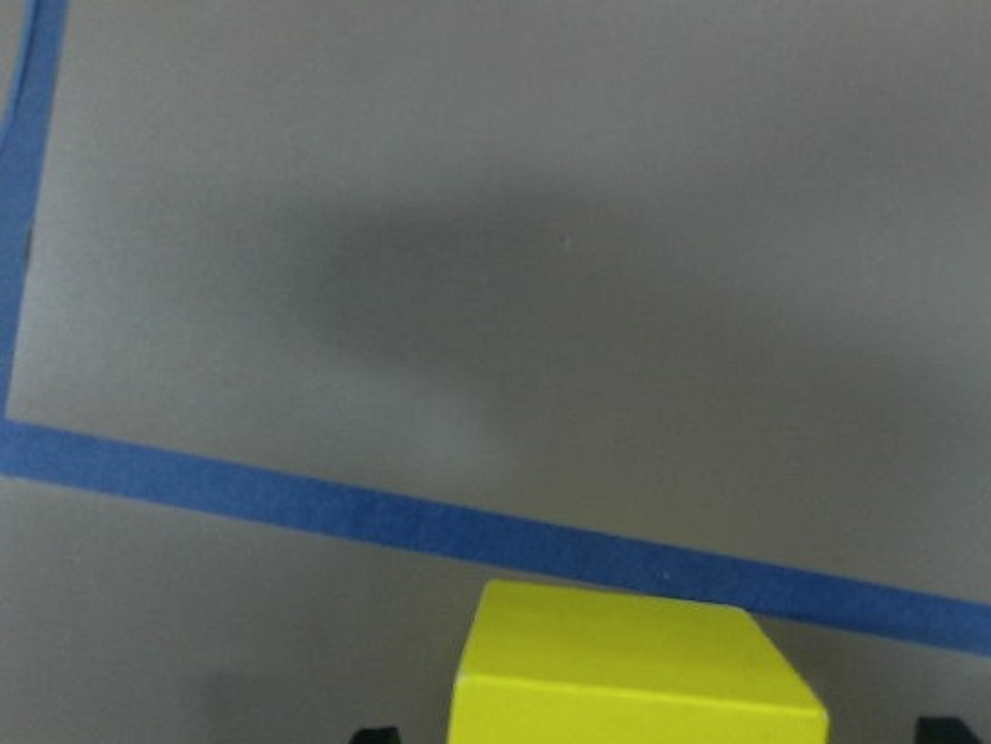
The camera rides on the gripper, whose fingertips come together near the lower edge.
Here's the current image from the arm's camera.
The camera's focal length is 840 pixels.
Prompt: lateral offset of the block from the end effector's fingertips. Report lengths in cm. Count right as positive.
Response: -0.6

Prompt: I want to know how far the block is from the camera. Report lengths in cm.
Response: 10.9

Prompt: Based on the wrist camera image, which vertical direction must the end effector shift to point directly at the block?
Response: up

